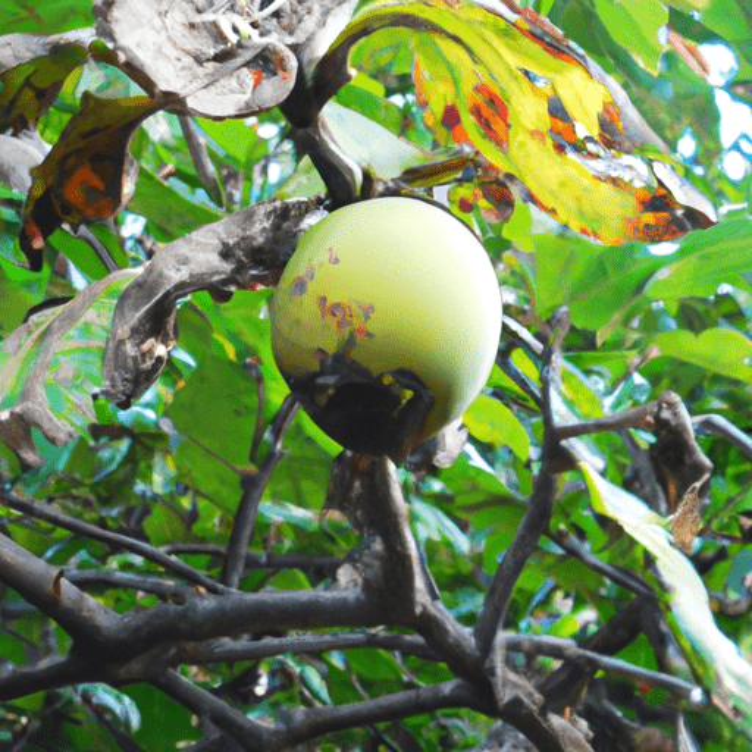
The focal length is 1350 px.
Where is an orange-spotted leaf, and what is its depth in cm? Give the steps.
Position in the image: (84, 171)
Opposite edges: (27, 259), (135, 97)
Apparent size = √((135 − 27)² + (259 − 97)²) = 195 px
Real size ≈ 5.4 cm
Distance from the camera = focal length × real size / apparent size = 1350 × 5.4 / 195 = 37.4 cm
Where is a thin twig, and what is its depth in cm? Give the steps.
Position in the image: (533, 508)
Opposite edges: (483, 658), (566, 312)
Apparent size = √((566 − 483)² + (658 − 312)²) = 356 px
Real size ≈ 11.7 cm
Distance from the camera = focal length × real size / apparent size = 1350 × 11.7 / 356 = 44.4 cm
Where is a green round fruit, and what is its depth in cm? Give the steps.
Position in the image: (385, 322)
Opposite edges: (367, 451), (406, 199)
Apparent size = √((406 − 367)² + (451 − 199)²) = 255 px
Real size ≈ 6.4 cm
Distance from the camera = focal length × real size / apparent size = 1350 × 6.4 / 255 = 33.9 cm
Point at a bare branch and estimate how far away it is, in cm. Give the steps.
Position in the image: (304, 646)
Opposite edges: (175, 655), (425, 641)
Apparent size = √((425 − 175)² + (655 − 641)²) = 250 px
Real size ≈ 8.7 cm
Distance from the camera = focal length × real size / apparent size = 1350 × 8.7 / 250 = 47.0 cm
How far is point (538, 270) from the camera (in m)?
0.559
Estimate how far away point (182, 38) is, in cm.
31.5
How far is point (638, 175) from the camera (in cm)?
34.0
